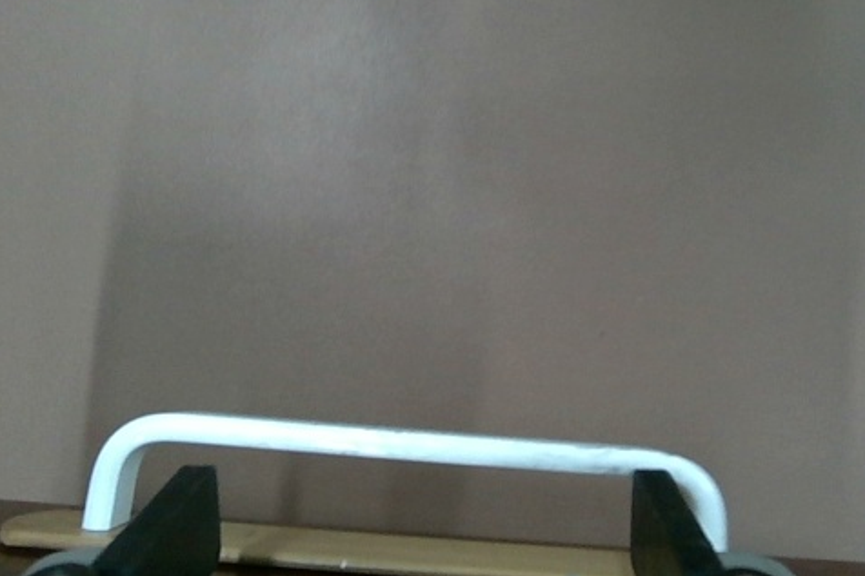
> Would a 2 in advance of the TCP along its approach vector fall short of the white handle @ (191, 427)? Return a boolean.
false
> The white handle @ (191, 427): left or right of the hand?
left
